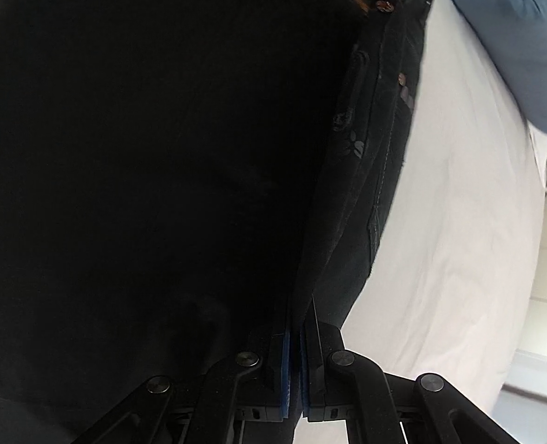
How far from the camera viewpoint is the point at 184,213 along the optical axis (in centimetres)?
16.6

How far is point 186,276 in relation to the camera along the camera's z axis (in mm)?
169

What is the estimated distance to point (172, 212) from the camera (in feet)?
0.53

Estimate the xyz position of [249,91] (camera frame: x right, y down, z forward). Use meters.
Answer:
(-0.017, -0.087, 0.177)

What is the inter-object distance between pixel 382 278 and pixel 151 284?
222 mm

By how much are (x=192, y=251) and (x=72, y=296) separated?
0.08m

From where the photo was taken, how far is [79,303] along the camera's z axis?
13.8 centimetres

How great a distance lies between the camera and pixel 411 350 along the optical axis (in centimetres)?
31.7

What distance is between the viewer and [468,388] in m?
0.48

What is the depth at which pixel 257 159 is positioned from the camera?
0.602 ft

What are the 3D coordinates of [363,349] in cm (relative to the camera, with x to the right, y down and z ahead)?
(9.4, 13.6, 27.2)

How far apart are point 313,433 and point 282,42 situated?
37.1 cm

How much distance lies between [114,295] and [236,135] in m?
0.12

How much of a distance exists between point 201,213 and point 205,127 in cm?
5.4

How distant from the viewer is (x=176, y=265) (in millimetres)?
166

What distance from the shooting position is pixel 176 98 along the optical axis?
6.16 inches

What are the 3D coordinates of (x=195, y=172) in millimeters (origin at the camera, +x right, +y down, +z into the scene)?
(-47, -30, 167)
